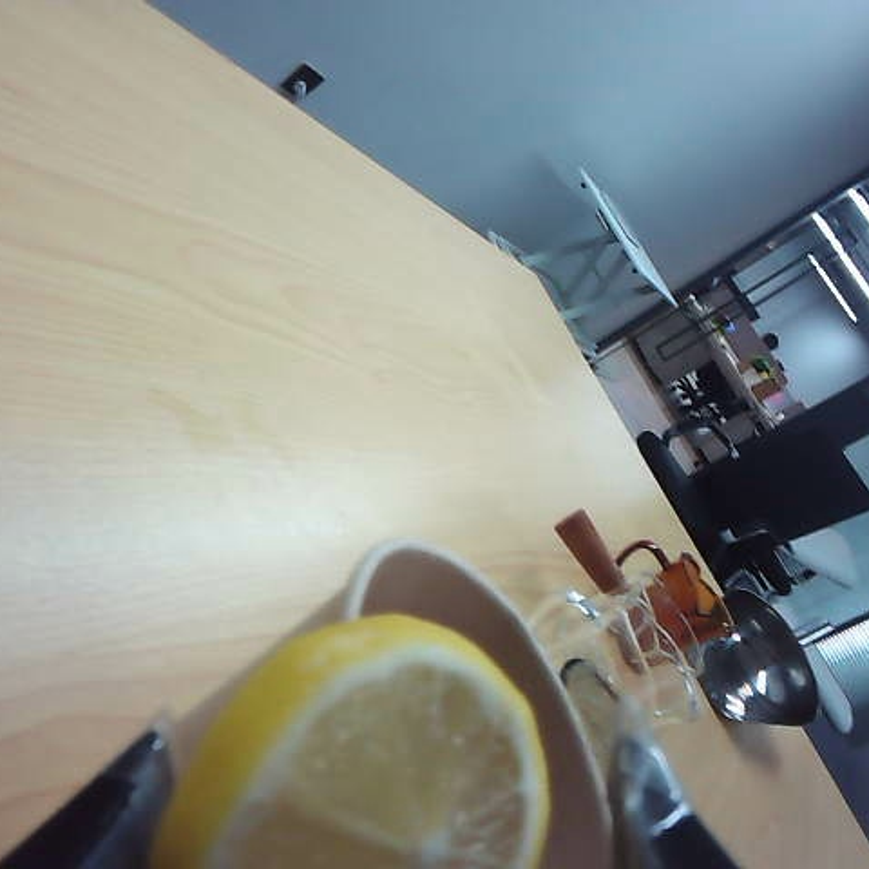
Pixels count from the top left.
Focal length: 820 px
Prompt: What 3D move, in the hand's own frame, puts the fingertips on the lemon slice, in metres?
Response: 0.001 to the left, 0.001 up, 0.002 forward

